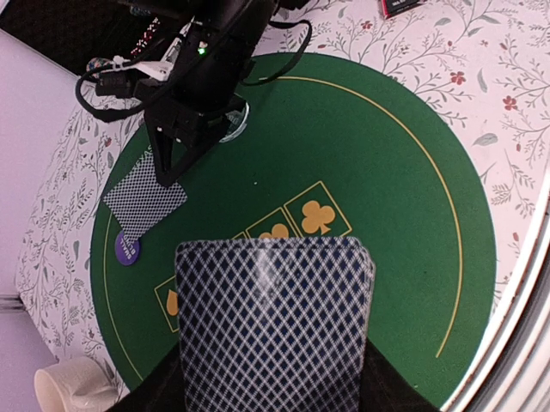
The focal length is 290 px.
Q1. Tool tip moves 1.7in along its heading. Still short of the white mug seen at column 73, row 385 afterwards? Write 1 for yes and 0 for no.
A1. 1

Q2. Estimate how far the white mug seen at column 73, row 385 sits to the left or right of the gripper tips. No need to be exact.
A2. Looks like 0.26m left.

